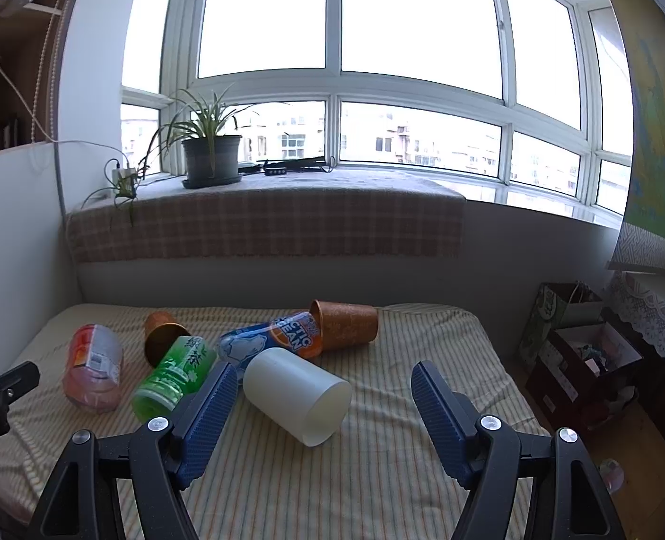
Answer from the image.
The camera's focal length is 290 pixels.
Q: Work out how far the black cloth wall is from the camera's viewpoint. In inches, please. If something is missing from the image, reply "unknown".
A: unknown
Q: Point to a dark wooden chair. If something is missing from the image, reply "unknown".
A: unknown
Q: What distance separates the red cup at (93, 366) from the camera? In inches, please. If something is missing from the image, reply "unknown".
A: 9.1
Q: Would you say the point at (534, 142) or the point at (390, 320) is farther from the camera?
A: point at (534, 142)
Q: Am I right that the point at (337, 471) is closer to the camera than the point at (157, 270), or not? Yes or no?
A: Yes
